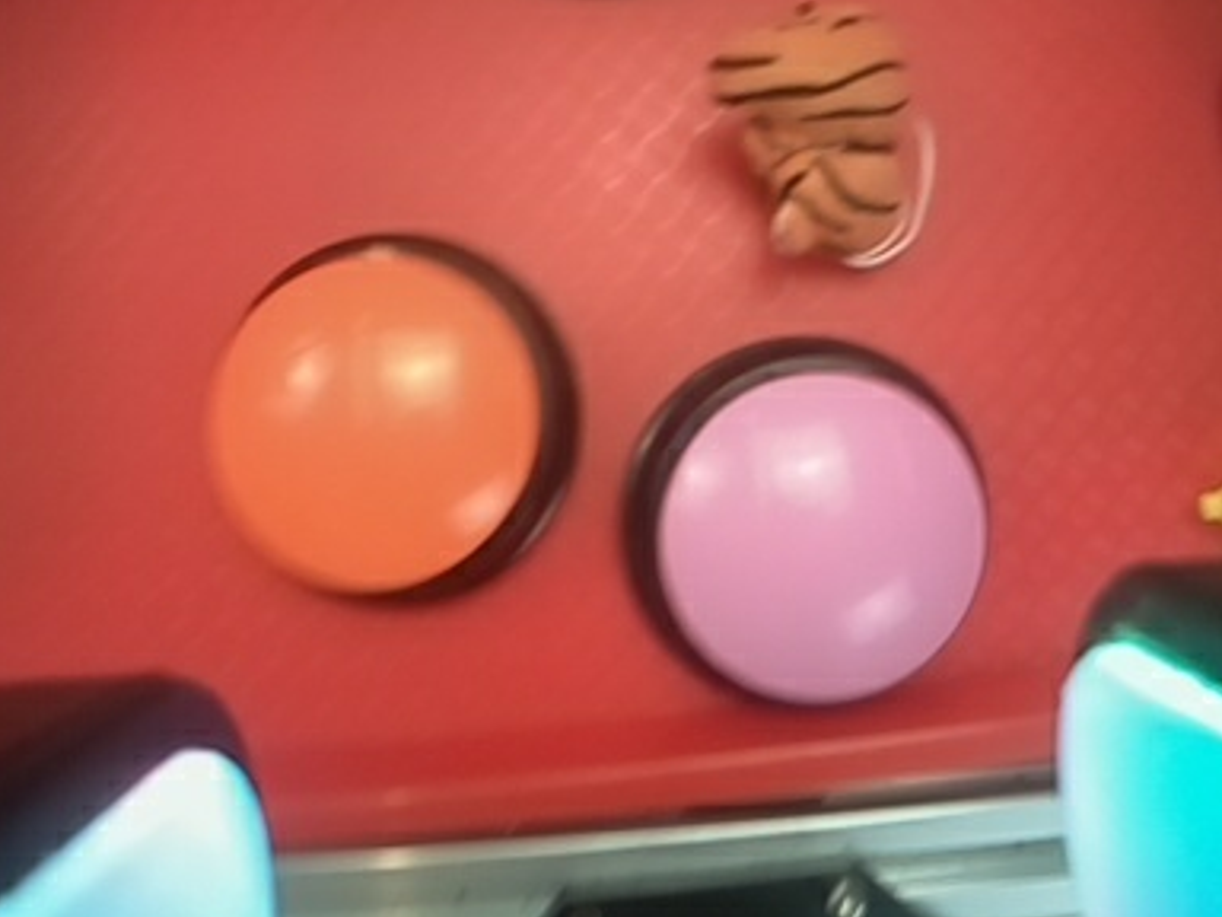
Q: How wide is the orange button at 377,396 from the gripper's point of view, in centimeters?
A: 7.5 centimeters
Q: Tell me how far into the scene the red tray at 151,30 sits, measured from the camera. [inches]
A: 10.3 inches
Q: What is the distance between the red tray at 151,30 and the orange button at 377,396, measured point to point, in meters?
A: 0.119 meters
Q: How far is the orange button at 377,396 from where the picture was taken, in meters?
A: 0.226 meters
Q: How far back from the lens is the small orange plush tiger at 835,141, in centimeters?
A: 23.0 centimeters
